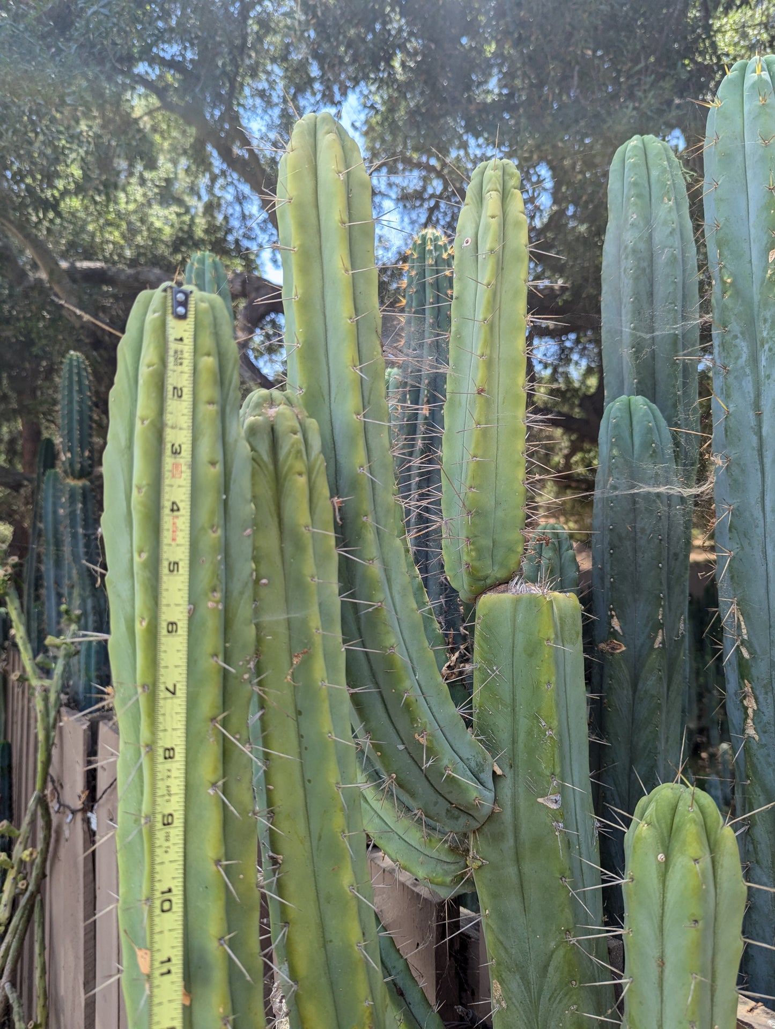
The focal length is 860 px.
How far is the cactus arm at (x=127, y=650) to the spot at pixel (x=308, y=563)?
a) 8.4 cm
b) 13.3 cm
a) 8.4 cm
the depth at the cactus arm at (x=127, y=650)?
a) 34.9 cm
b) 158.6 cm
c) 57.8 cm
d) 95.8 cm
a) 34.9 cm
Please report the distance between the lens and the spot at pixel (x=308, y=563).
a) 77.5 cm
b) 18.6 cm
c) 38.0 cm
c) 38.0 cm
Give an estimate of the distance between the spot at pixel (x=234, y=688) and the spot at pixel (x=233, y=601).
a) 3.5 cm
b) 1.6 cm
a) 3.5 cm
How far is the spot at pixel (x=233, y=601) from where the picture was taken?
a) 35.4 cm
b) 8.3 cm
c) 17.1 cm
d) 73.2 cm
a) 35.4 cm
